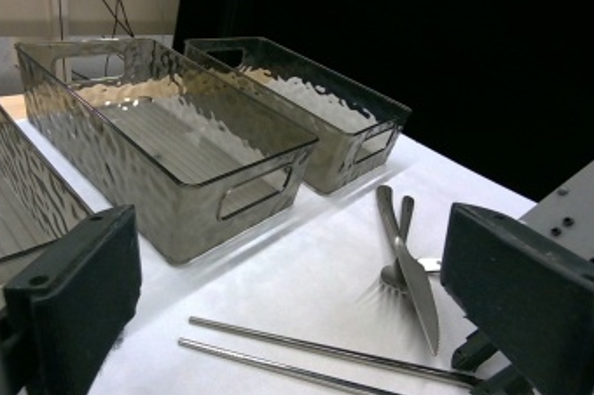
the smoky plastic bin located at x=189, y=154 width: 10.7 in
